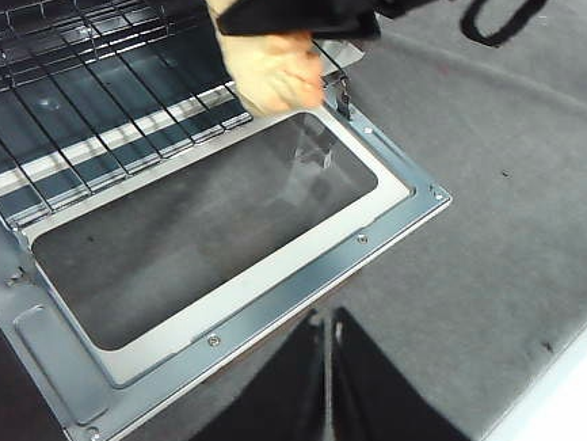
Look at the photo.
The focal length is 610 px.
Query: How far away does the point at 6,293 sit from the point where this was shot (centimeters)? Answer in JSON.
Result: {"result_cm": 34.4}
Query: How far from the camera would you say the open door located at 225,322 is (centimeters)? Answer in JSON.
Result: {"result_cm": 36.0}
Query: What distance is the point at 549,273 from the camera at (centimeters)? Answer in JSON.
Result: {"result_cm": 48.0}
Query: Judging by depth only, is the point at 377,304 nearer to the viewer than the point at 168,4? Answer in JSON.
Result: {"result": true}
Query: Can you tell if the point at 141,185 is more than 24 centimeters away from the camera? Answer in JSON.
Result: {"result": true}
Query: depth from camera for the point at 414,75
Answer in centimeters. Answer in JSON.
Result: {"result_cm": 58.5}
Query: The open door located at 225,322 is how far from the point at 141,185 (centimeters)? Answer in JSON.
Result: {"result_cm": 12.3}
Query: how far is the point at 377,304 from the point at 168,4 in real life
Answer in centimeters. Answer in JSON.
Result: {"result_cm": 30.5}
